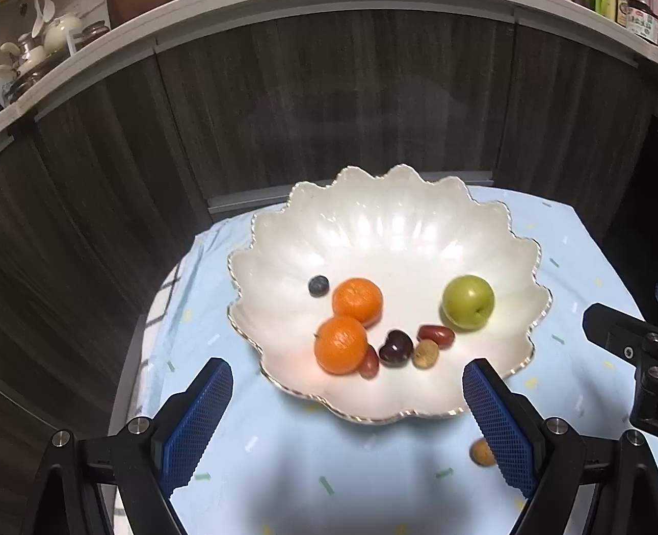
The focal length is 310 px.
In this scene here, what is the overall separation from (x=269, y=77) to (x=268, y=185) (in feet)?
0.679

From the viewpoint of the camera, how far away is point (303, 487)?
0.631 feet

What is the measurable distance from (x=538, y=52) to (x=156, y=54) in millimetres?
643

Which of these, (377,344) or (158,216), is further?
(158,216)

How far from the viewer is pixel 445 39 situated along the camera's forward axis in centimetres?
37.1

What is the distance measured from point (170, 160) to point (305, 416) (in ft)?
1.665

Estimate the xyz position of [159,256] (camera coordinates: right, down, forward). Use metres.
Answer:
(-0.412, -0.029, 0.684)

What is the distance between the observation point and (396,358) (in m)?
0.243

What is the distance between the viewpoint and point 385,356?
0.244 m

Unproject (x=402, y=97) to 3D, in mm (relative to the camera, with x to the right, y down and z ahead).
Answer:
(117, -280, 452)

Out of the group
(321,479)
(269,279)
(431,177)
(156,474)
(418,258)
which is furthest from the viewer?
(431,177)

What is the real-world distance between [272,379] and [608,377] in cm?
30.9

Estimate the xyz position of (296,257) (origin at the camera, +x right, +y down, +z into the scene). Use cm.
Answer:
(-3.4, -1.1, 33.0)

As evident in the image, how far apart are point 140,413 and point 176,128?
455 mm

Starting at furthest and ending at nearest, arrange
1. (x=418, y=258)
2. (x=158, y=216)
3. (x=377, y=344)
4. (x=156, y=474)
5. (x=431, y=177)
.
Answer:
(x=158, y=216), (x=431, y=177), (x=418, y=258), (x=377, y=344), (x=156, y=474)

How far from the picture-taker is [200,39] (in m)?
0.360

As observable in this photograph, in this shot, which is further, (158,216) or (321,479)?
(158,216)

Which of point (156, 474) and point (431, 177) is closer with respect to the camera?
point (156, 474)

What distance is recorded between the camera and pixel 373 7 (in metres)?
0.340

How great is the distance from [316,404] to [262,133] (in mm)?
437

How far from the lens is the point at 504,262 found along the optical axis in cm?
27.7

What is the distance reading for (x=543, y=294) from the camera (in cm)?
21.3

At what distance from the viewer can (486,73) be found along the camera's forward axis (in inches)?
15.95
